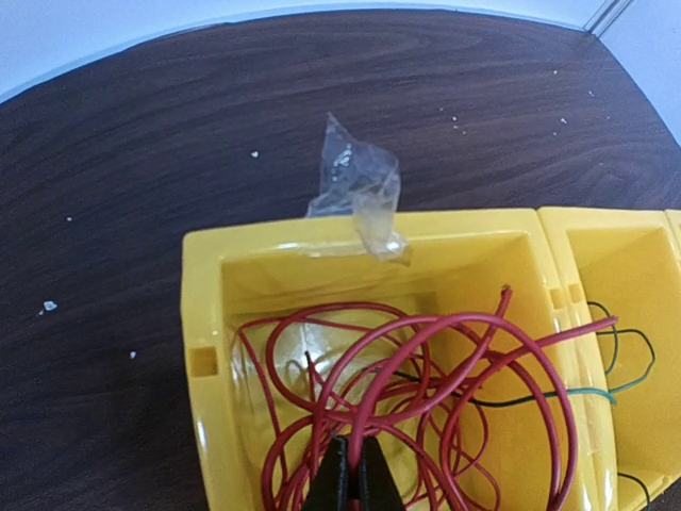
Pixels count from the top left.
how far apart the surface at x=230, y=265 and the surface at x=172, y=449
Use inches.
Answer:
4.1 inches
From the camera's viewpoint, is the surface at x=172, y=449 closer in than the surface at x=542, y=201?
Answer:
yes
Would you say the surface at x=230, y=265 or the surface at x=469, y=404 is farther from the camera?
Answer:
the surface at x=469, y=404
